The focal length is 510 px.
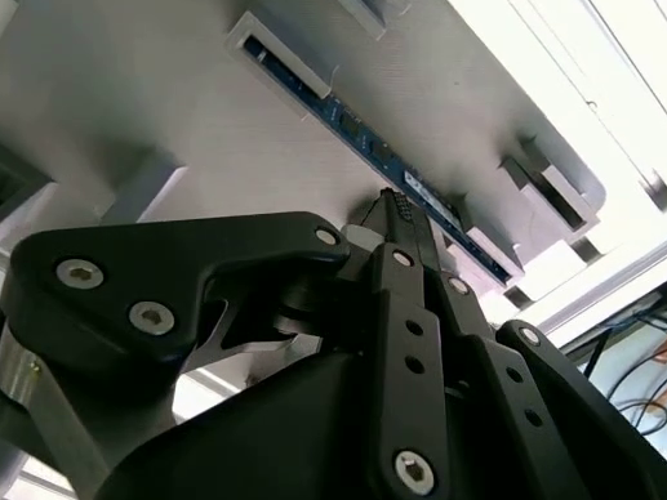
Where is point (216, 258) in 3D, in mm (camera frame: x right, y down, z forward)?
(-22, 2, 96)

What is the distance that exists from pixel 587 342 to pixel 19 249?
1.193 meters

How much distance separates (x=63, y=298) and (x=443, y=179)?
165mm

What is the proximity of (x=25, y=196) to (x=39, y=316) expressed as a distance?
15.4 cm

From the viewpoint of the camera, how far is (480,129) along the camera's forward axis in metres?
0.200

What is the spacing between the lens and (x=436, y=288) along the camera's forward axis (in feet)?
0.395

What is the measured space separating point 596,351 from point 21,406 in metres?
1.240

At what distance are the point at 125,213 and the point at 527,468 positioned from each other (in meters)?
0.169

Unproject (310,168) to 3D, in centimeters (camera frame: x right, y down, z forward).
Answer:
(-0.9, -3.3, 21.1)

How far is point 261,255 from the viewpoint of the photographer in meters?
0.102

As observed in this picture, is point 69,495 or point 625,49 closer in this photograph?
point 625,49

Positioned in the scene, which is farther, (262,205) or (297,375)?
(262,205)

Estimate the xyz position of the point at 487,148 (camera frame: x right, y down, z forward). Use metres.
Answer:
(0.062, -0.041, 0.204)

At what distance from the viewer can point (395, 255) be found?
0.124 metres

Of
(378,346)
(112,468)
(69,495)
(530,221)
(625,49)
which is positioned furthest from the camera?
(69,495)

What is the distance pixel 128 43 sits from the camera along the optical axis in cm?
18.8

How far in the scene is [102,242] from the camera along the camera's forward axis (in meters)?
0.088

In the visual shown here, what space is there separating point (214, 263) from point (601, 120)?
177 mm

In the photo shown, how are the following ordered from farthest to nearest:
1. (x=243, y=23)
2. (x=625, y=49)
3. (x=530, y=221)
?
(x=530, y=221) → (x=625, y=49) → (x=243, y=23)

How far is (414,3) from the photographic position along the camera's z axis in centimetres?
17.6

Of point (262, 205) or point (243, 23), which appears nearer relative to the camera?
point (243, 23)

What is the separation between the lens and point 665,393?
127.9cm

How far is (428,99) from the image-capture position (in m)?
0.194
